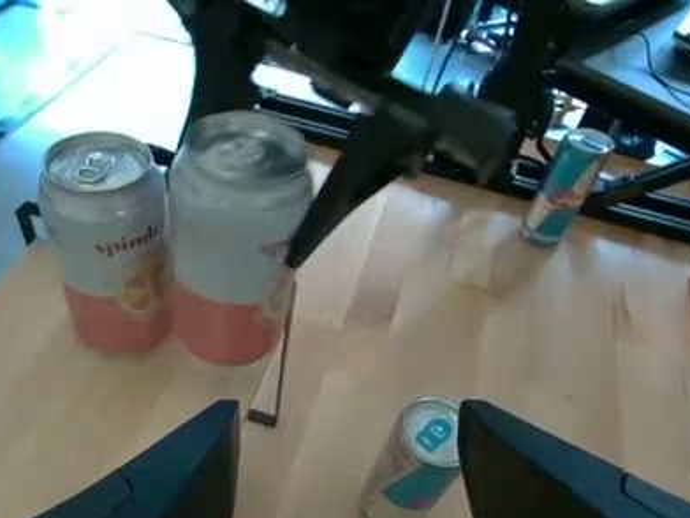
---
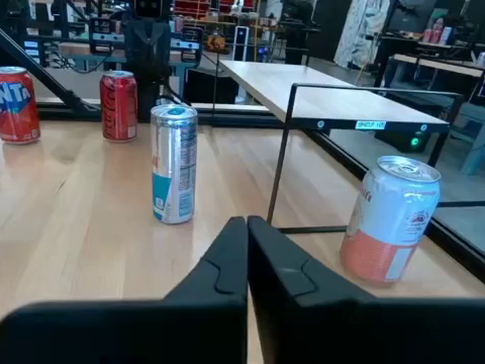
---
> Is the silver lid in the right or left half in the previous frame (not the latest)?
Left.
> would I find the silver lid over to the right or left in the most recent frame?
Right.
